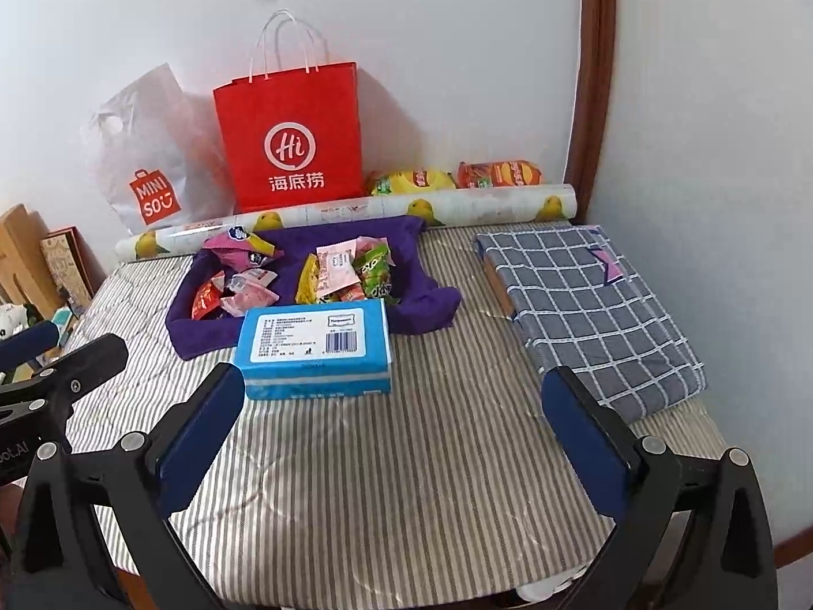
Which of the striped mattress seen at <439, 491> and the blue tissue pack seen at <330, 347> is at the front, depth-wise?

striped mattress

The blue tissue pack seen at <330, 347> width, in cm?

9.7

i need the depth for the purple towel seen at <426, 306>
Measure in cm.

40.3

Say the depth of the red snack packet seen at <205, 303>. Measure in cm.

41.6

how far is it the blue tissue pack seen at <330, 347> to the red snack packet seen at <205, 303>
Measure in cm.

20.6

